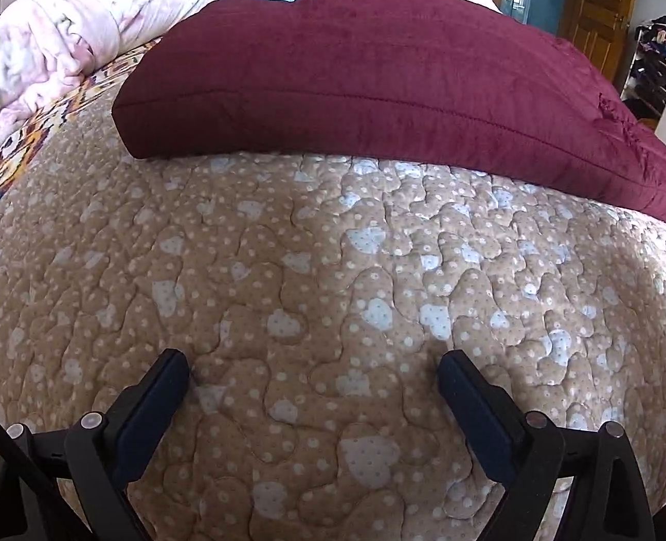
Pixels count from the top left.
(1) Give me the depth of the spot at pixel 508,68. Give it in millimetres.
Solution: 139 mm
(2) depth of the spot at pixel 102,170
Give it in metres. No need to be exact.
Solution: 0.18 m
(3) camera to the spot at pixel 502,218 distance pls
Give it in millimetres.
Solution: 157 mm
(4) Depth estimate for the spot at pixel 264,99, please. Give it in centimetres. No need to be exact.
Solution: 14 cm
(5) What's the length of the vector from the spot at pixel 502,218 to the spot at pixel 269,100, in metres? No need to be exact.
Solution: 0.14 m
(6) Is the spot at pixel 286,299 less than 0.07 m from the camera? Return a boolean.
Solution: false
